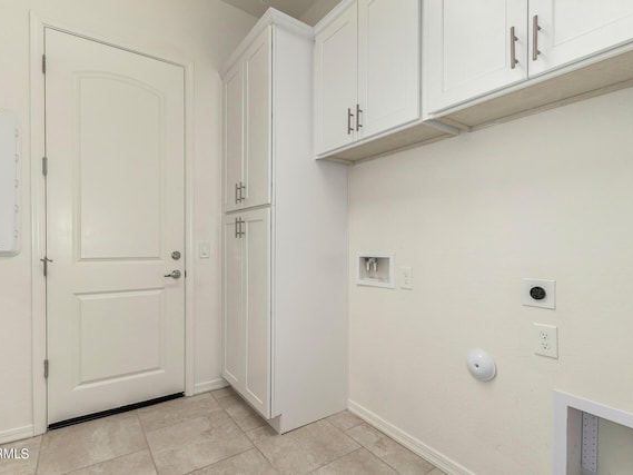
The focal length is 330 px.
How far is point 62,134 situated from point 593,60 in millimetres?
2581

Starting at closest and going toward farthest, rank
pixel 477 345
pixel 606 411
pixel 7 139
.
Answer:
pixel 606 411, pixel 477 345, pixel 7 139

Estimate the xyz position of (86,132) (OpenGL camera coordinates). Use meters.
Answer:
(-1.47, 0.67, -2.04)

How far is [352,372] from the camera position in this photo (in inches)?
86.1

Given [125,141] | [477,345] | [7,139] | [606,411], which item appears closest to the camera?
[606,411]

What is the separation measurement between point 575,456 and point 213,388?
2173mm

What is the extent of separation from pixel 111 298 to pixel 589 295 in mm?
2510

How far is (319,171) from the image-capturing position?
81.3 inches

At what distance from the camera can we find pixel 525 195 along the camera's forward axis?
4.49 ft

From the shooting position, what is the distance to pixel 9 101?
1.83 meters

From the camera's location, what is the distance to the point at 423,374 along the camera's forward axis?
1.75m

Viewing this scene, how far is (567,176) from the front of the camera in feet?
4.12

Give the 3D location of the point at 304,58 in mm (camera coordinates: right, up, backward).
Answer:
(-76, 1092, -1995)

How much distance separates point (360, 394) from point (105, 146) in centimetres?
232

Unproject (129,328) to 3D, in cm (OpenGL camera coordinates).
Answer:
(-126, -62, -217)

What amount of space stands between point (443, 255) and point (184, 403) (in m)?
1.99

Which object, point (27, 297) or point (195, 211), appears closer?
point (27, 297)

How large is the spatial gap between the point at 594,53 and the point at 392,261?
1211mm

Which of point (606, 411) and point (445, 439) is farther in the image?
point (445, 439)

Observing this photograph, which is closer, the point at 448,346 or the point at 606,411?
the point at 606,411

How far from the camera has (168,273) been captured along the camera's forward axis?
232cm

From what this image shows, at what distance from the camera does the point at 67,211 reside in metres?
1.99

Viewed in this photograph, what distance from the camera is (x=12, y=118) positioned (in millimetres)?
1819
